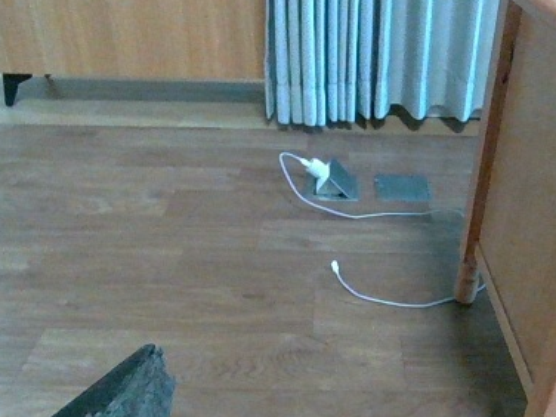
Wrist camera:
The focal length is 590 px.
point (371, 111) farther than point (504, 221) by (meters)	0.91
point (399, 192) to point (504, 221) straight line (meters)	0.59
point (110, 166)-point (537, 296) closer to camera	point (537, 296)
point (324, 96) vs point (507, 275) nearer	point (507, 275)
point (399, 192) depth (from camera) (meters)	1.32
est. distance point (371, 111) to point (110, 166) (meters)	0.70
